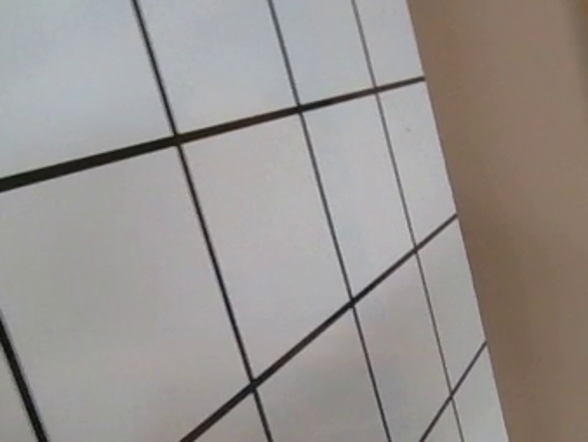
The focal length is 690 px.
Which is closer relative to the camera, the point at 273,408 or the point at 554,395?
the point at 273,408

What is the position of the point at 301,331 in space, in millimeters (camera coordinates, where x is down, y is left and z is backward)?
(50, -3, -310)

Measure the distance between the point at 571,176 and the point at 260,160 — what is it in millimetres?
322

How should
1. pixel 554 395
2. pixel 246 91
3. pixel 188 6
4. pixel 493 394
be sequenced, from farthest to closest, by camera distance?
pixel 554 395 > pixel 493 394 > pixel 246 91 > pixel 188 6

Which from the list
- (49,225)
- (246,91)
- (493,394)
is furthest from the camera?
(493,394)

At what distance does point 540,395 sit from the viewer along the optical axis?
581 mm

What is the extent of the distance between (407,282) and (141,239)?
0.23 metres

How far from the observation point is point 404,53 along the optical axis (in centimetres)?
48.5

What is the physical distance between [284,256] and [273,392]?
61 mm

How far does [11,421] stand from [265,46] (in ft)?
0.70

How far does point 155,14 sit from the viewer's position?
262 mm

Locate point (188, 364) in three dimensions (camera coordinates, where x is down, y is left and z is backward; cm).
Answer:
(5.1, 3.8, -24.0)

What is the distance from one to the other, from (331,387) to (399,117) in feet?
0.66

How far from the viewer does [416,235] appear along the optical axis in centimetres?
44.7

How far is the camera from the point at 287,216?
0.32 meters

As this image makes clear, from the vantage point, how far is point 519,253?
22.25 inches

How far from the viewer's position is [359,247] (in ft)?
1.23

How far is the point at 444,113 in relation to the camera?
0.56 meters

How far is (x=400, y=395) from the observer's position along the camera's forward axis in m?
0.39

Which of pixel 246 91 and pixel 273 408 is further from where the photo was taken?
pixel 246 91

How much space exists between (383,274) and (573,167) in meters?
0.22

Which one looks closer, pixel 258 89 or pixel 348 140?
pixel 258 89

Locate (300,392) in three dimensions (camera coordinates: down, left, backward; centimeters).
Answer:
(7.5, -0.3, -29.9)
